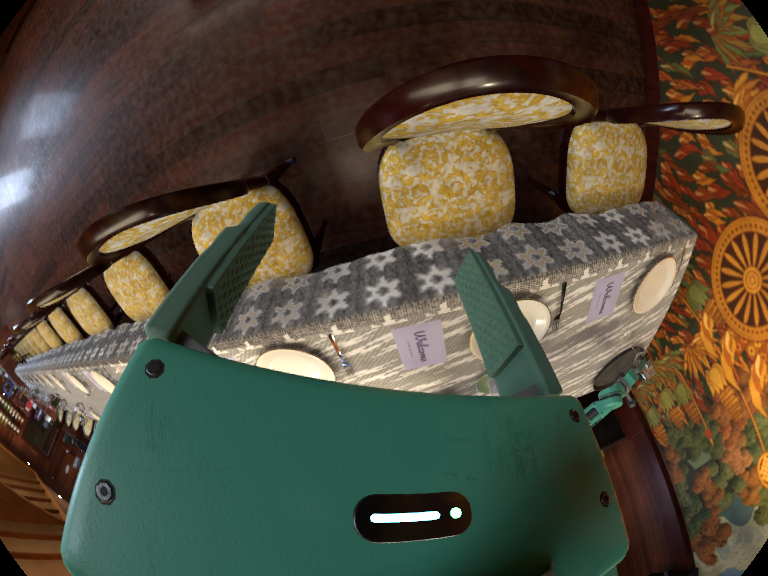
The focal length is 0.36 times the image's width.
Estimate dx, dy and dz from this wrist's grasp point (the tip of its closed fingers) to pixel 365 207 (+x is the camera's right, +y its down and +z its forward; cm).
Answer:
(-8.4, -37.2, 117.2)

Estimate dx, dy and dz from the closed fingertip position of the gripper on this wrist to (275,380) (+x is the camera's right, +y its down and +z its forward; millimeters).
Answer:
(-13, 39, -100)

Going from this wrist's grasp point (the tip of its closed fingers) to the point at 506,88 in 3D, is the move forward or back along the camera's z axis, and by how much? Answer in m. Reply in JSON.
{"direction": "forward", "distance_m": 0.096}

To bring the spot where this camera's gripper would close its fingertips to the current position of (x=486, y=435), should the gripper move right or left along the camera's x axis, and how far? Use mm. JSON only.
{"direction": "right", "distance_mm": 26}

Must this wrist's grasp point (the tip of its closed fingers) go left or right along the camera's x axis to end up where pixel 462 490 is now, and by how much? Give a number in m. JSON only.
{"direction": "right", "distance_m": 0.019}

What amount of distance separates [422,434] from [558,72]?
392mm

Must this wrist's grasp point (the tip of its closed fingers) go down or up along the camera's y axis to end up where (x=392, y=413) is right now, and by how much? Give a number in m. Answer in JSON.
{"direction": "down", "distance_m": 0.046}

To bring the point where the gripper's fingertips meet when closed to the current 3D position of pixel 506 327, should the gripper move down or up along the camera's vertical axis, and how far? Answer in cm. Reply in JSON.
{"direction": "down", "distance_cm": 3.9}

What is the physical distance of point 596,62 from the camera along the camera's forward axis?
0.78 meters

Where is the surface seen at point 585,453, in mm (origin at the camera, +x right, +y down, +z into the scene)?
(48, 40, 45)

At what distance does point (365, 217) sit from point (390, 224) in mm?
493

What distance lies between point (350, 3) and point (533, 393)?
138.7 centimetres

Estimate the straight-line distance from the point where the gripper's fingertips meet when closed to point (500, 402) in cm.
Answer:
10.7

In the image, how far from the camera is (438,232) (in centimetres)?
88.5

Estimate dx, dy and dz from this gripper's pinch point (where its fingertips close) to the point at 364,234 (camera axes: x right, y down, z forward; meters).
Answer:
(-0.094, -0.253, 1.262)

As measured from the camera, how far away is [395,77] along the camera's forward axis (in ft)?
3.08

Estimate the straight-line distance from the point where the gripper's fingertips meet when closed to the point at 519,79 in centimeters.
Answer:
28.1

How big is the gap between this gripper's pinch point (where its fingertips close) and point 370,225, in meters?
1.27

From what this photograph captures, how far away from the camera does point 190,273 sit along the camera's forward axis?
0.239ft

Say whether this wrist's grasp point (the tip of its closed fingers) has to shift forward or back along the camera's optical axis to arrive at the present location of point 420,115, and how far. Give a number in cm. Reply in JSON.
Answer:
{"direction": "forward", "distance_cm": 20.1}
